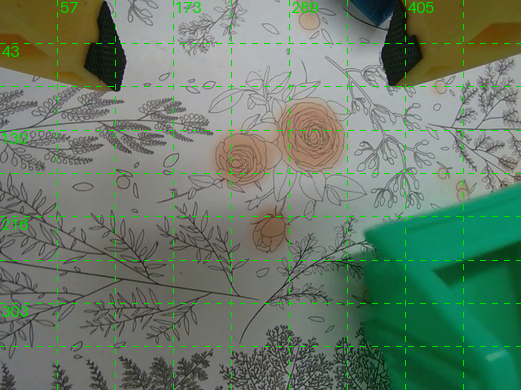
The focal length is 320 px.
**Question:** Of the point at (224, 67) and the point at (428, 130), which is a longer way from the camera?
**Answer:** The point at (428, 130)

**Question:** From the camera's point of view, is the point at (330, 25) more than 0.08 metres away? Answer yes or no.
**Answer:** Yes

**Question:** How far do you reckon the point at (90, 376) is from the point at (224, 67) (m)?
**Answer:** About 0.154 metres

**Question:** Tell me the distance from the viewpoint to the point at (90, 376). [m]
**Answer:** About 0.135 metres

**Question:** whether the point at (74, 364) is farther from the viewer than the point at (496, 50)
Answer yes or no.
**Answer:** Yes

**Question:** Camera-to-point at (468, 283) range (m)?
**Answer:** About 0.184 metres

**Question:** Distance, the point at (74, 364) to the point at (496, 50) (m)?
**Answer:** About 0.179 metres

